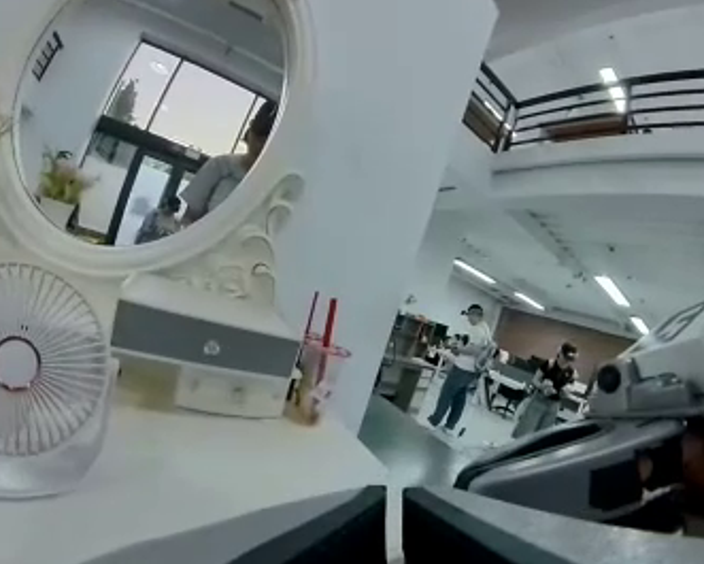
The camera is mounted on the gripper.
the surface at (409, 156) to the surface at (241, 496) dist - 754 mm
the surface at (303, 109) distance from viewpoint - 591 mm
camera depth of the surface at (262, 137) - 589 mm
